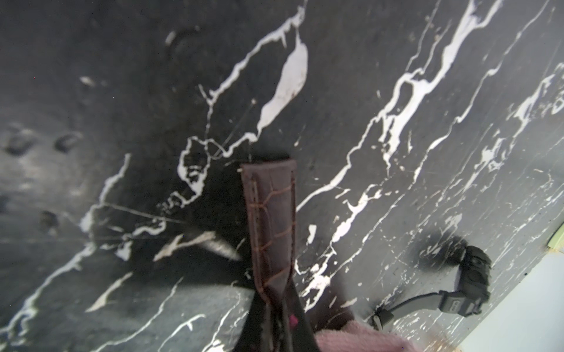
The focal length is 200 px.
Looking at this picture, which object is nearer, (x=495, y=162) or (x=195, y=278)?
(x=195, y=278)

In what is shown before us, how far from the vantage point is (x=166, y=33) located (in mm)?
44

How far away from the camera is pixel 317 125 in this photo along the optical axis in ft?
0.230

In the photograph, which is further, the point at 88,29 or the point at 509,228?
the point at 509,228

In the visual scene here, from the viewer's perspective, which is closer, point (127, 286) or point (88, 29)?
point (88, 29)

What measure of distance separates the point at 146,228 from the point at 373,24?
0.307ft

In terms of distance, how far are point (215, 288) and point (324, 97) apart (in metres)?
0.082

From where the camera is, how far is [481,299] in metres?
0.178

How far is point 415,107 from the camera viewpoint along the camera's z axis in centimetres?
8.8

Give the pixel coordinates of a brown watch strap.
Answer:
(271, 213)

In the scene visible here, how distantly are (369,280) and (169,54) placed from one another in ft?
0.535

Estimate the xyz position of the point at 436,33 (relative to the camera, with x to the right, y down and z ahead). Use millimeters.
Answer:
(61, -50, 75)

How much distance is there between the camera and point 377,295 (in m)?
0.158

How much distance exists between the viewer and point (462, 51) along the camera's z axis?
85mm

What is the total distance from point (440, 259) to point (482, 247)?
0.097 m

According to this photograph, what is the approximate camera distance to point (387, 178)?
3.93 inches

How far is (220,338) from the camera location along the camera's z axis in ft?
0.319

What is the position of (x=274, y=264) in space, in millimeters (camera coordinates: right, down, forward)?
(-1, 33, 76)
